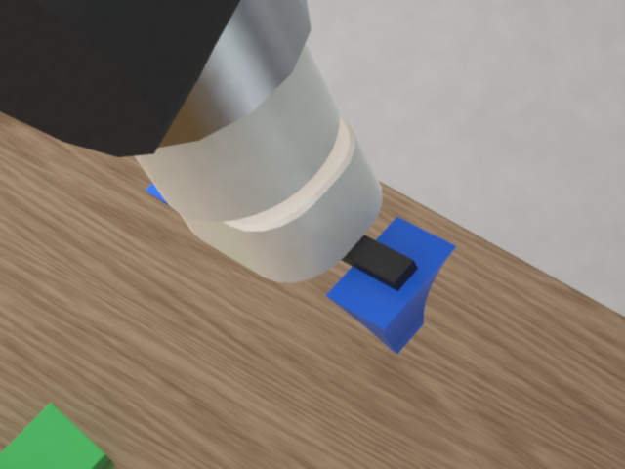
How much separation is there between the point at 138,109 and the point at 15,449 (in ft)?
1.457

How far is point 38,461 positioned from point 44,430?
0.060ft

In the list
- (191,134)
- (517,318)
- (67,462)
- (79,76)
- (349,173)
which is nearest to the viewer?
(79,76)

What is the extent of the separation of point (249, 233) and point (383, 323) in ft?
0.184

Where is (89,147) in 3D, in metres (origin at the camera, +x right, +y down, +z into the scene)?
(-0.070, -0.027, 0.414)

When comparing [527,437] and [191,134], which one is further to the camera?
[527,437]

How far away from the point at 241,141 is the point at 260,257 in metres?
0.055

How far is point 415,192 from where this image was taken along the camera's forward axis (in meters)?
1.733

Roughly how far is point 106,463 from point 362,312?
0.356 m

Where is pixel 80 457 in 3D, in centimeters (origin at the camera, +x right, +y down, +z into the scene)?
(-13.3, 12.8, 75.6)

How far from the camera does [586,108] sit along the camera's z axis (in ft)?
5.820

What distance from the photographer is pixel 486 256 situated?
2.747ft

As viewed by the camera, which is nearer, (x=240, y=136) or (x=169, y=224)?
(x=240, y=136)

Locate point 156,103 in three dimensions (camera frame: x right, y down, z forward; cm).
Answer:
(-4.2, -3.6, 35.8)

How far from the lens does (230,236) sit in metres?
0.469

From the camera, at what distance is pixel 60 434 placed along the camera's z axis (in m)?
0.761

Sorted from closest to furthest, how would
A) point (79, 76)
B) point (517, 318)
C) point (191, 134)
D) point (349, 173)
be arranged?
point (79, 76), point (191, 134), point (349, 173), point (517, 318)

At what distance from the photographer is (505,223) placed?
5.642 ft

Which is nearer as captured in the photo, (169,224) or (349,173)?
(349,173)

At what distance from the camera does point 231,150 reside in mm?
428

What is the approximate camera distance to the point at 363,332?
0.821 m

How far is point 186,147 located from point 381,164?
4.359 feet

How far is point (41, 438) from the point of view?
2.493ft
